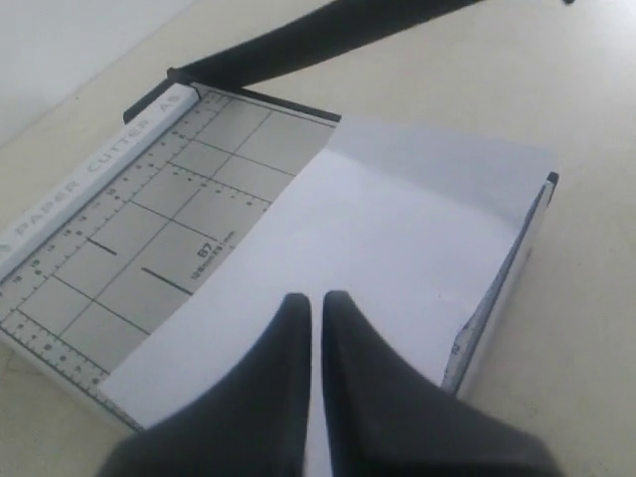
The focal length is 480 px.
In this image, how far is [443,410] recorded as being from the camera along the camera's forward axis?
0.221 ft

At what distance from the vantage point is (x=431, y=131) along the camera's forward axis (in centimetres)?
24.9

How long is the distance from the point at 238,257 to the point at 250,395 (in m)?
0.149

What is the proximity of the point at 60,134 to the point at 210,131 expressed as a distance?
0.152m

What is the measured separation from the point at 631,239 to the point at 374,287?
0.139 meters

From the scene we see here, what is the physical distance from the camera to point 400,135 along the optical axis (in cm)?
25.1

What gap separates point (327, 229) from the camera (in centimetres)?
21.9

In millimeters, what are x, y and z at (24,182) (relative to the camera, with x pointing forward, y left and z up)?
(329, 195, 24)

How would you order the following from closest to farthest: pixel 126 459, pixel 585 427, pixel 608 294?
pixel 126 459 → pixel 585 427 → pixel 608 294

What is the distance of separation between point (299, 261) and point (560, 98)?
21.3 cm

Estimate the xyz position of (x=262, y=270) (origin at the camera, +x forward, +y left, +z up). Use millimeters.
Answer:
(210, 21, -24)

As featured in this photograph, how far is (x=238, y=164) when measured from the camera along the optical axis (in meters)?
0.256

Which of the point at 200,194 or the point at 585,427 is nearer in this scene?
the point at 585,427

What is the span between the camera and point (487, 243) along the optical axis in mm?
202

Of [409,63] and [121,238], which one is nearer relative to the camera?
[121,238]

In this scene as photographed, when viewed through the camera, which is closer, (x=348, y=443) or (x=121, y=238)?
(x=348, y=443)

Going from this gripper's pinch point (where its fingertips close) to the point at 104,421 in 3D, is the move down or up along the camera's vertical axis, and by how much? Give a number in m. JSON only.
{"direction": "down", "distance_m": 0.048}

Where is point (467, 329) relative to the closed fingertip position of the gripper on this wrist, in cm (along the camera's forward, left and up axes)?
(5.8, -5.9, -1.4)

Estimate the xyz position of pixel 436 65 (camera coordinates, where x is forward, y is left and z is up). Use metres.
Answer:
(0.347, -0.091, 0.110)

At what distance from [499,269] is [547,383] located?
5.3 centimetres

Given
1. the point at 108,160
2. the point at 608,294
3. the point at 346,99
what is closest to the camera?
the point at 608,294

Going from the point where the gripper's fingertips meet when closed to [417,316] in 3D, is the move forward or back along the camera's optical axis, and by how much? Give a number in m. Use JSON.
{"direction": "forward", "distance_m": 0.064}

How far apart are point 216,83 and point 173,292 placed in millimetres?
150

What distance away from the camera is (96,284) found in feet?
0.720

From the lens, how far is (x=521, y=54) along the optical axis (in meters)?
0.341

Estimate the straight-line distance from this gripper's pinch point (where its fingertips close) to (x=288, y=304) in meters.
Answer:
0.017

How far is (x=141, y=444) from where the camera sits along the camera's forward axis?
53 mm
